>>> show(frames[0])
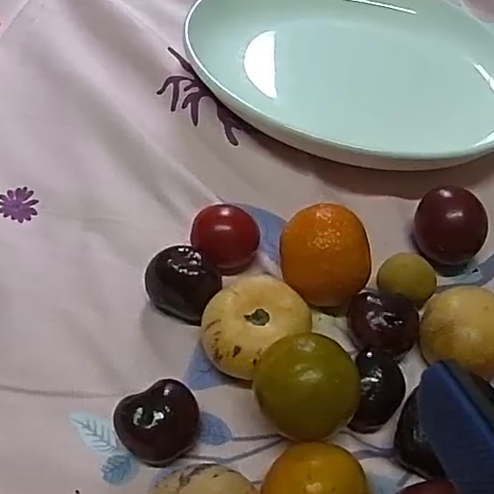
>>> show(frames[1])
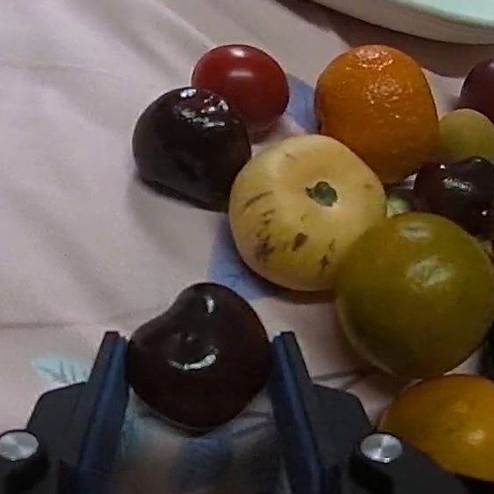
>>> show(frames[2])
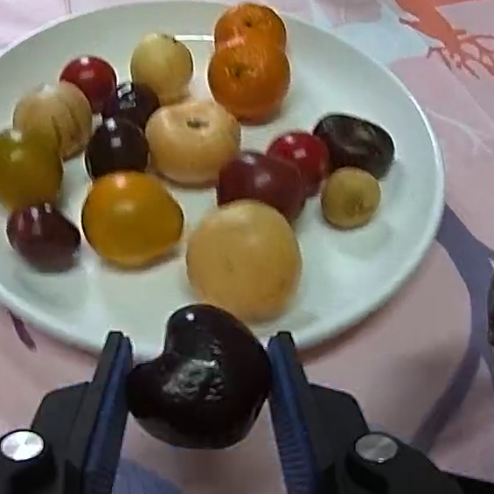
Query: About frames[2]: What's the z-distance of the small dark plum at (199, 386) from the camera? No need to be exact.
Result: ~108 mm
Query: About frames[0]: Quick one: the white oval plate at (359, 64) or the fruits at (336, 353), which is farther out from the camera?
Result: the white oval plate
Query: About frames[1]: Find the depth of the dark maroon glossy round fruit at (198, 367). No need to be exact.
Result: ~111 mm
